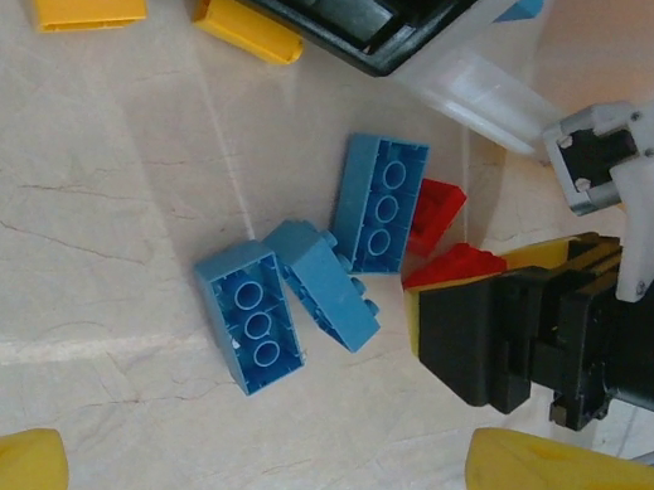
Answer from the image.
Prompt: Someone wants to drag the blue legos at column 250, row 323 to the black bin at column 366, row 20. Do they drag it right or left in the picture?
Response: right

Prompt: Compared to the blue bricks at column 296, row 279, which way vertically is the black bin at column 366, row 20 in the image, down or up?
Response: up

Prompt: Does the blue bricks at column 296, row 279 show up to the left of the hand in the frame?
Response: no

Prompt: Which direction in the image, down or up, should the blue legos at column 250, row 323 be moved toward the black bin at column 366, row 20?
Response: up

